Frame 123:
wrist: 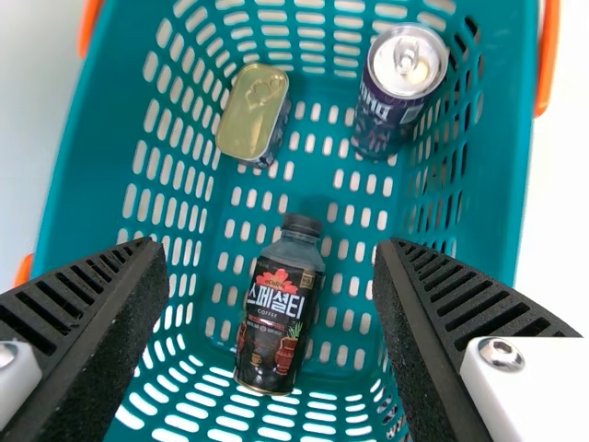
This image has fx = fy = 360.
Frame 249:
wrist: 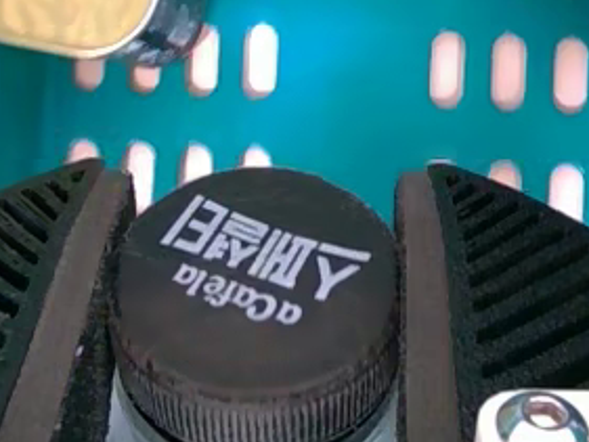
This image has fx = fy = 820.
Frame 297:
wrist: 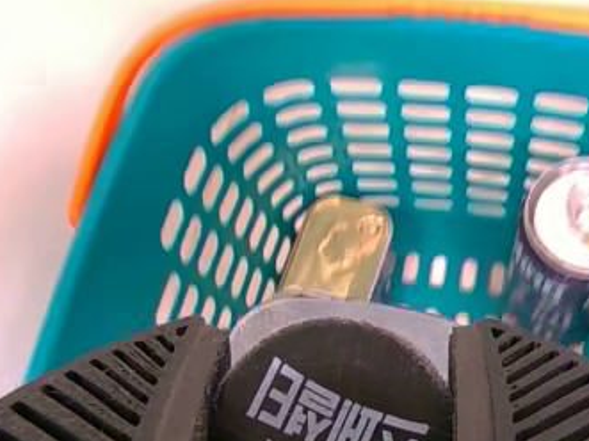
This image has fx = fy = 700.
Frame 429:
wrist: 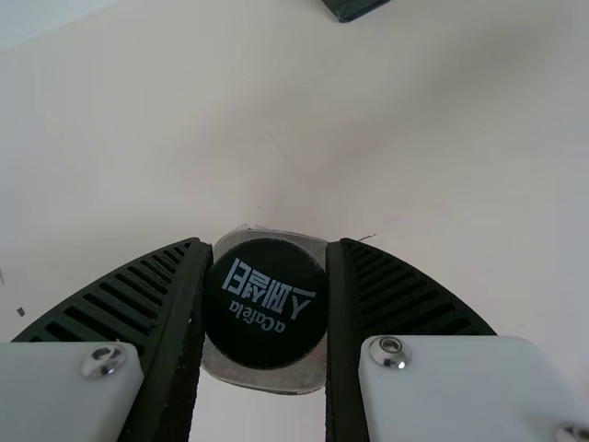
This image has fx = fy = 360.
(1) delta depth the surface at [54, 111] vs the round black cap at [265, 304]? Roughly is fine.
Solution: 8 inches.
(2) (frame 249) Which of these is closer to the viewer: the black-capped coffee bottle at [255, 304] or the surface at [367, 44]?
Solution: The black-capped coffee bottle at [255, 304] is nearer.
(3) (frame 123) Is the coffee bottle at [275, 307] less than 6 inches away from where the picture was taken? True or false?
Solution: False
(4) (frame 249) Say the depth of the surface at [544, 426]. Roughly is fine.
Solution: 3 inches.
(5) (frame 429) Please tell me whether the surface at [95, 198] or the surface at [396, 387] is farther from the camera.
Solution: The surface at [95, 198] is further away.
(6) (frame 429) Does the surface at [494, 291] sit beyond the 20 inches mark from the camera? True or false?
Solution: False
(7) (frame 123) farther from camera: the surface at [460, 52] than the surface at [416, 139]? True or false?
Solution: False
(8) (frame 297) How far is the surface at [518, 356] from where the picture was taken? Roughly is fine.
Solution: 4 inches or so.
